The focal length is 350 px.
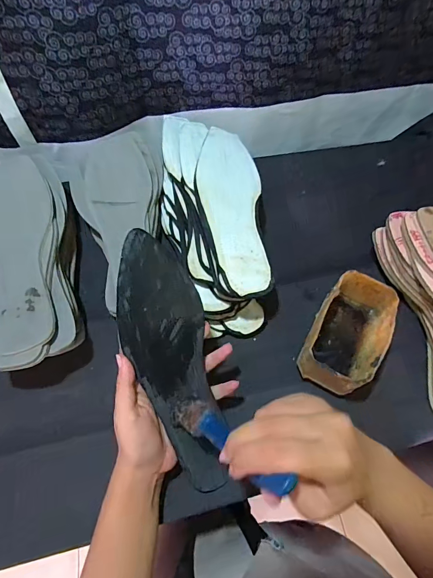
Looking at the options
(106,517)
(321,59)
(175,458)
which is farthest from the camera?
(321,59)

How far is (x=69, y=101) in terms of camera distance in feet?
1.895

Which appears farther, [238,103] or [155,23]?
[238,103]

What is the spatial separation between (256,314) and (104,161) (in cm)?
29.3

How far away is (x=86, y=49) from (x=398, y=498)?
0.671 meters

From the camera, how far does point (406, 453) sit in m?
0.748

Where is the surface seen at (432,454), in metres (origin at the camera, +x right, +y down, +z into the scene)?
(0.441, 0.338, 0.712)

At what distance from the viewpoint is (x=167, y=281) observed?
32.0 centimetres

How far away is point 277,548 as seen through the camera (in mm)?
362

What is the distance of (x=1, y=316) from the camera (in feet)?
1.188

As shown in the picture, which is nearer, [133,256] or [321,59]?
[133,256]

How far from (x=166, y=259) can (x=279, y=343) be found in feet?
0.651

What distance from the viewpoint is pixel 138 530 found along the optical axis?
30.2 centimetres

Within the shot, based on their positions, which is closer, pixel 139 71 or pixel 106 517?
pixel 106 517

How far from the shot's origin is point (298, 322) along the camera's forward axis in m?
0.445

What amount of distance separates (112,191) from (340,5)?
1.667ft

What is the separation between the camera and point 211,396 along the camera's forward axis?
1.159 feet

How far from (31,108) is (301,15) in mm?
478

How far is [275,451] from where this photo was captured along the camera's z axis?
0.649ft

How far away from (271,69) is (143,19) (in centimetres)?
24.2

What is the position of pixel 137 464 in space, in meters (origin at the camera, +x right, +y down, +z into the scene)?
(-0.068, 0.151, 0.301)

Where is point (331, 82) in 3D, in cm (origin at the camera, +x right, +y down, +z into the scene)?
(23.5, -42.2, 71.0)

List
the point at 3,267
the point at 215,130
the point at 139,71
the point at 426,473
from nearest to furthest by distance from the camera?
the point at 3,267
the point at 215,130
the point at 139,71
the point at 426,473
